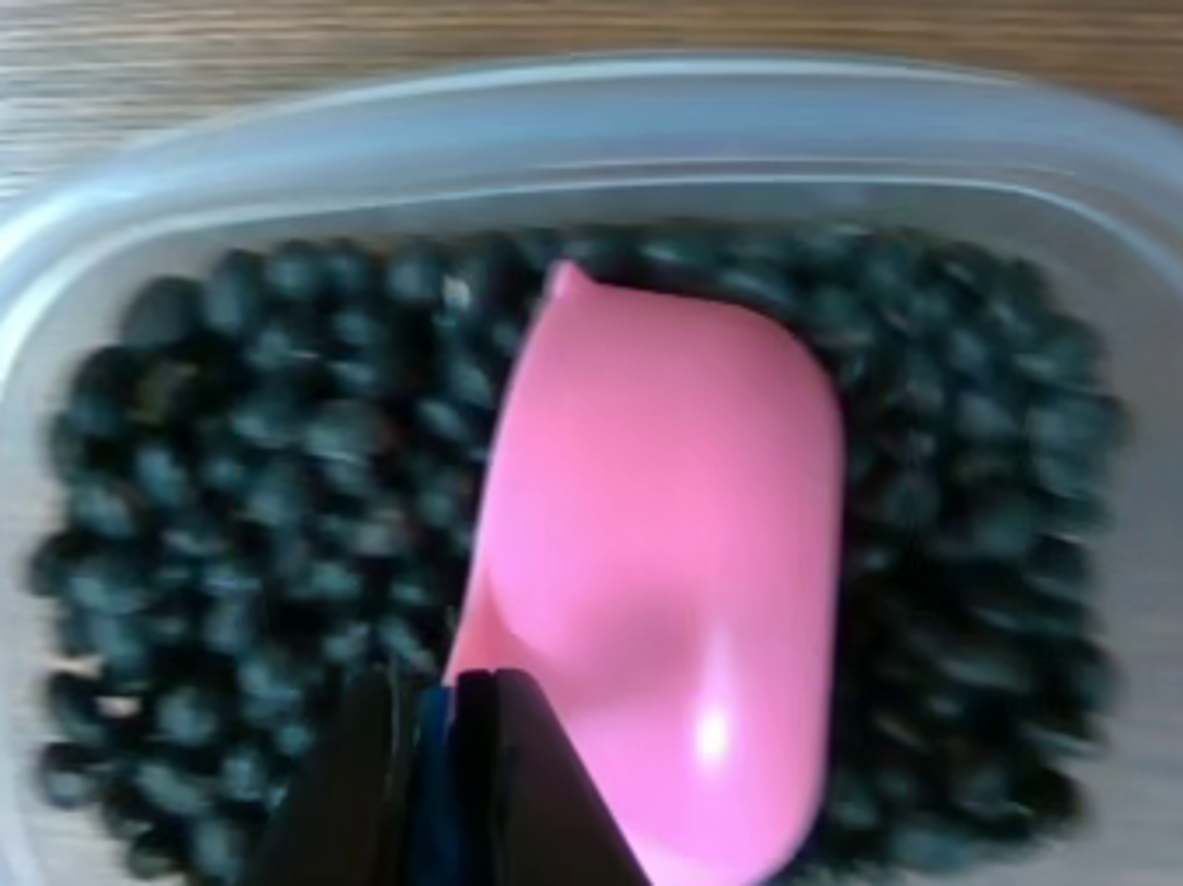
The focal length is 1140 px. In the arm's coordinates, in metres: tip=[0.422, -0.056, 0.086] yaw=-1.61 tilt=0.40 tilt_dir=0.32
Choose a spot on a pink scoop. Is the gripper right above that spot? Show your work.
Pink scoop: pixel (680, 365)
Going straight down, the gripper lands at: (535, 484)
Error right in the picture ≈ 0.022 m
Error up in the picture ≈ 0.026 m
Picture right, in the arm's axes = (cos(yaw), sin(yaw)) = (cos(-1.61), sin(-1.61)) = (-0.039, -0.999)
Picture up, in the arm's axes = (-sin(yaw), cos(yaw)) = (0.999, -0.039)
Move = error right × picture right + error up × picture up = 0.022 × (-0.039, -0.999) + 0.026 × (0.999, -0.039) = (0.025, -0.023) m
Goal = tip + move = (0.422, -0.056) + (0.025, -0.023) = (0.447, -0.079) m
Distance to move = √(0.025² + (-0.023)²) = 0.034 m
Lined up (within 0.02 m)? 0.034 ≥ 0.02, so no
